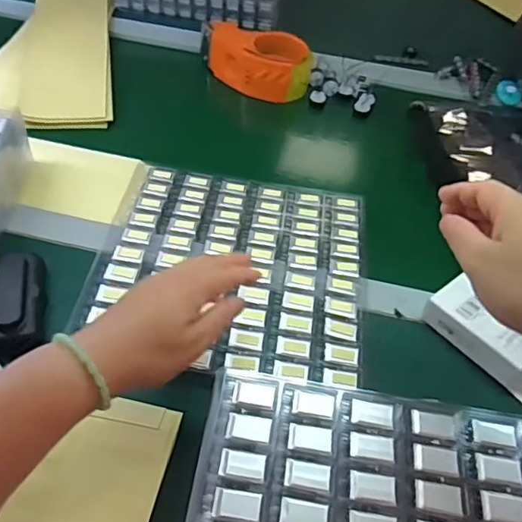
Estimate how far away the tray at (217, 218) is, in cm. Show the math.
Opposite edges: (80, 296), (359, 337)
Actual size ≈ 28.7 cm
Size in the image = √((359 - 80)² + (337 - 296)²) = 282 px
Focal length ≈ 550 px
Depth = focal length · actual size / size in the image = 550 · 28.7 / 282 = 56.0 cm
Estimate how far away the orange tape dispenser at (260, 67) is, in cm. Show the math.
Opposite edges: (207, 54), (311, 74)
Actual size ≈ 15.0 cm
Size in the image = √((311 - 207)² + (74 - 54)²) = 106 px
Depth = focal length · actual size / size in the image = 550 · 15.0 / 106 = 77.8 cm
